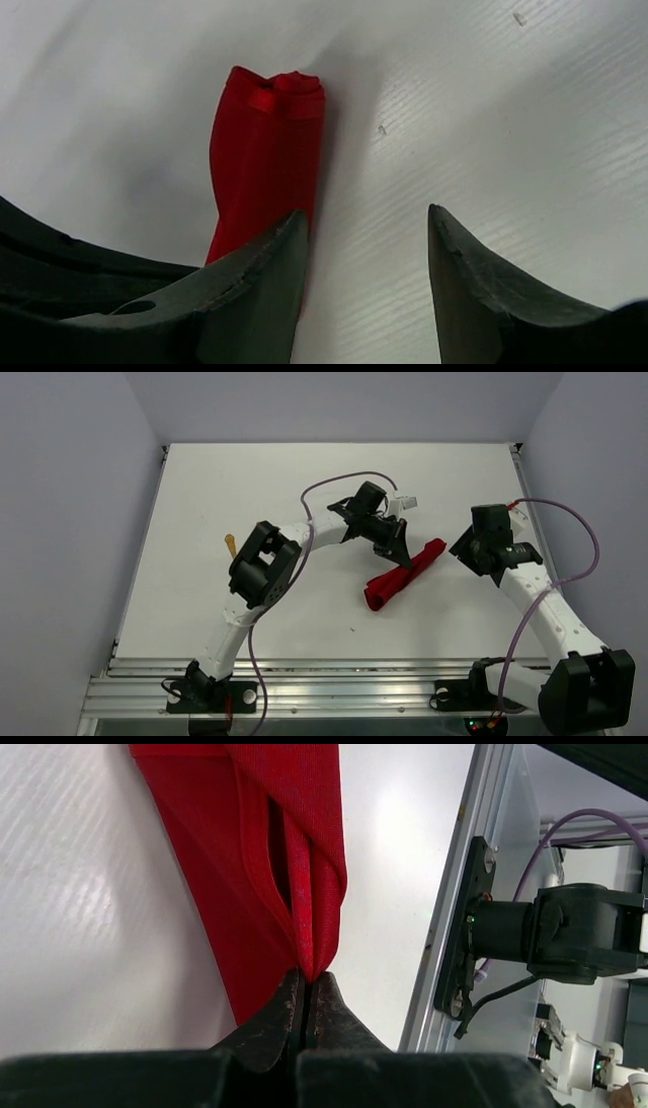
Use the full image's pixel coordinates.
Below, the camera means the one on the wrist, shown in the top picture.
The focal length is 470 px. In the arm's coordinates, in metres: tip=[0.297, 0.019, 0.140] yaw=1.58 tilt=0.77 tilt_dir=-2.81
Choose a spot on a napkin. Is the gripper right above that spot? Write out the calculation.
Napkin: at (264, 150)
Spot straight below the gripper: (436, 163)
Gap right in the picture: about -0.064 m
Gap up in the picture: about 0.015 m
Picture right, in the arm's axes = (cos(yaw), sin(yaw)) = (cos(1.58), sin(1.58)) = (-0.009, 1.000)
Picture up, in the arm's axes = (-sin(yaw), cos(yaw)) = (-1.000, -0.009)
Move = gap right * picture right + gap up * picture up = -0.064 * (-0.009, 1.000) + 0.015 * (-1.000, -0.009) = (-0.014, -0.064) m
Target = tip + move = (0.297, 0.019) + (-0.014, -0.064) = (0.283, -0.045) m
Length of the move = sqrt((-0.014)^2 + (-0.064)^2) = 0.066 m
Lined up (within 0.02 m)? 0.066 >= 0.02, so no
